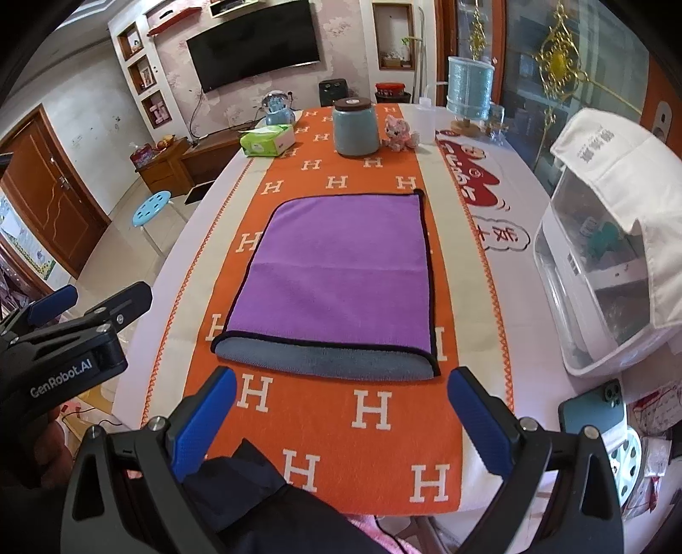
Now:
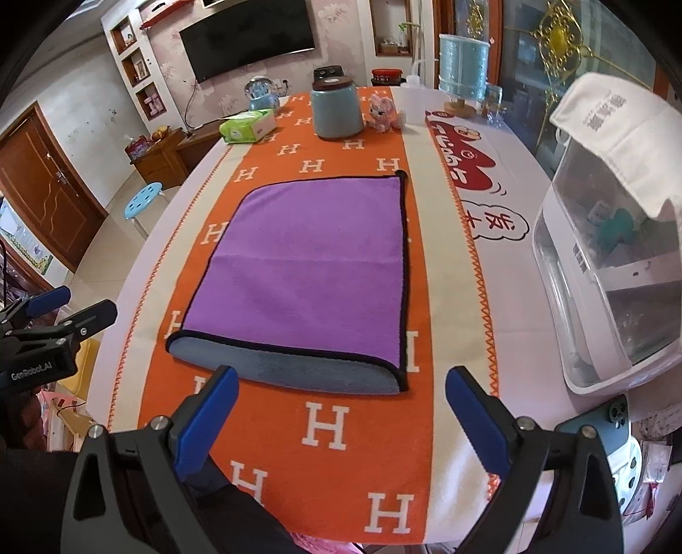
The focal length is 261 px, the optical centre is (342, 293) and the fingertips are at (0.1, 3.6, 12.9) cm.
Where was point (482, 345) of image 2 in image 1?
[496, 337]
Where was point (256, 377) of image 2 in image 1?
[308, 370]
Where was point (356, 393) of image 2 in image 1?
[397, 379]
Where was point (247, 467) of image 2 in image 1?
[299, 454]
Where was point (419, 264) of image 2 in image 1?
[440, 271]
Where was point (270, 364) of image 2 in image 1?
[319, 358]
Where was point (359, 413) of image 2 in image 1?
[401, 397]
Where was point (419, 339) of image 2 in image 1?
[445, 334]
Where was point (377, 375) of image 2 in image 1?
[415, 362]
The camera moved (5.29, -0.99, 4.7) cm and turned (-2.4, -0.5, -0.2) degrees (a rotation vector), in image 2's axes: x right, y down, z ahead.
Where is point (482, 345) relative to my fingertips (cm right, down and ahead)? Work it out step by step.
Match in image 1: (496, 337)
Lens distortion: too large to triangulate
Depth by eye: about 25.6 cm
Right of the camera: about 15.5 cm
Down from the camera: about 5.8 cm
From the fingertips = (right, down, depth) - fingertips = (15.5, 5.8, 25.6) - (0.1, 3.6, 12.9) = (15.4, 2.2, 12.7) cm
Between the fingers? no
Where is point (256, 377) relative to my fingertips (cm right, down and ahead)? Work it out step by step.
Match in image 1: (308, 370)
Lens distortion: too large to triangulate
Depth by eye: about 26.2 cm
Right of the camera: about -9.3 cm
Down from the camera: about 9.1 cm
From the fingertips = (right, down, depth) - fingertips = (-9.3, 9.1, 26.2) - (0.1, 3.6, 12.9) = (-9.4, 5.5, 13.3) cm
Between the fingers? no
